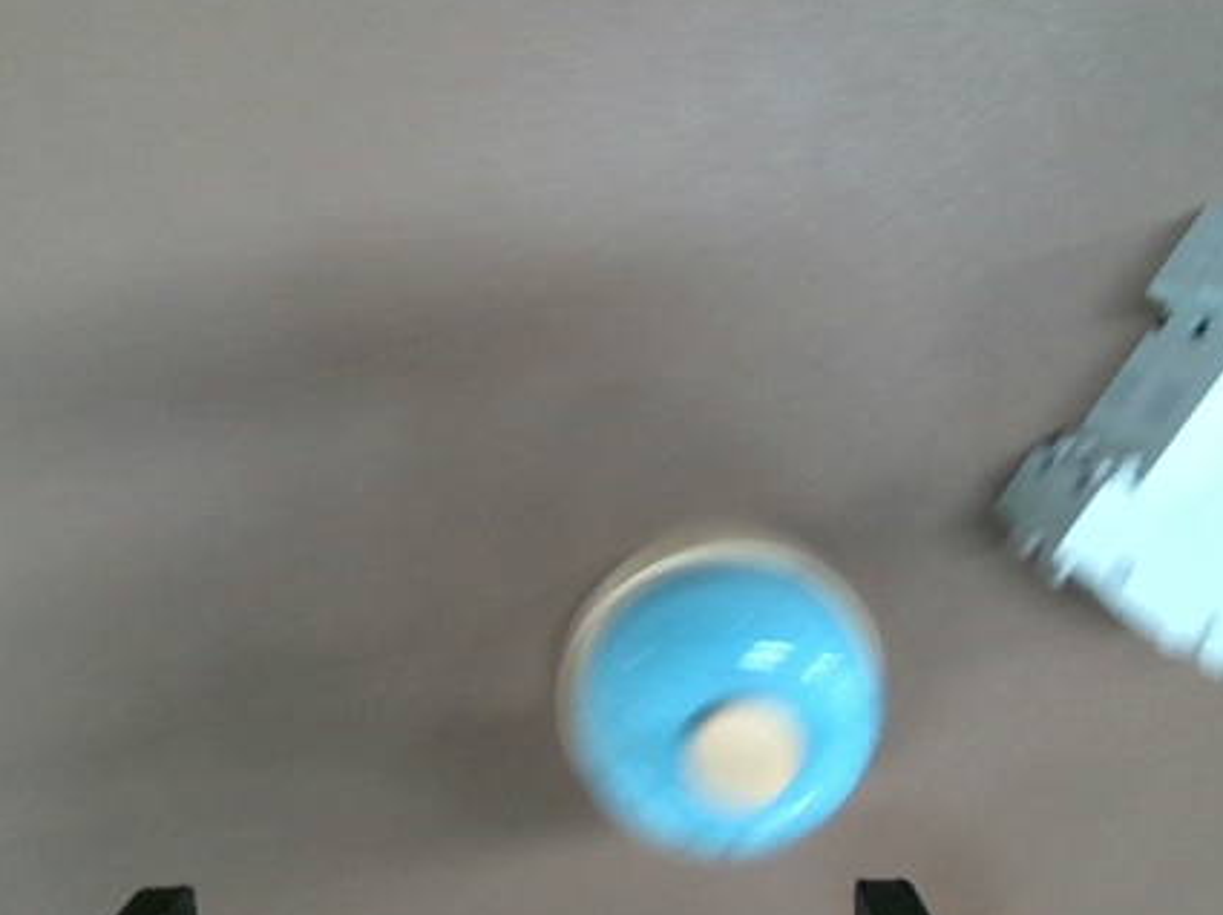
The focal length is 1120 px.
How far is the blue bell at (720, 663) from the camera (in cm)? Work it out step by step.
True span ~ 6.2 cm
Edges: (720, 539), (720, 858)
Span in pixels = 858 - 539 = 319 px
Distance from the camera = focal length * true span / span in pixels = 1120 * 6.2 / 319 = 21.8 cm
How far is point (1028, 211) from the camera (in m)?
0.216
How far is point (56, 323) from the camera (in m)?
0.222
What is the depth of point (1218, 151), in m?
0.213
